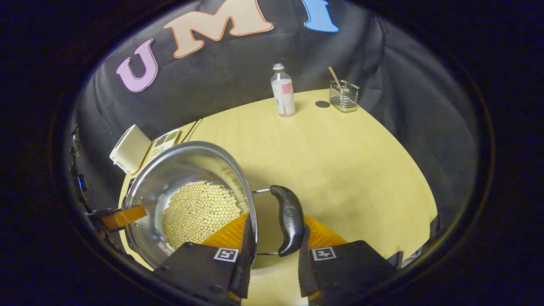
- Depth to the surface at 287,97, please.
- Looking through the camera, the surface at 287,97 is about 35.6cm away.
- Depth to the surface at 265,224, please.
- Looking through the camera, the surface at 265,224 is about 22.0cm away.
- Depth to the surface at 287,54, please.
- Looking through the camera, the surface at 287,54 is about 35.7cm away.
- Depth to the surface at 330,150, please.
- Looking through the camera, the surface at 330,150 is about 30.4cm away.
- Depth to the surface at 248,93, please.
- Looking through the camera, the surface at 248,93 is about 48.2cm away.
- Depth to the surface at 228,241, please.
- Looking through the camera, the surface at 228,241 is about 7.7cm away.
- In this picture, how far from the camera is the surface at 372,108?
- Looking through the camera, the surface at 372,108 is about 58.9cm away.
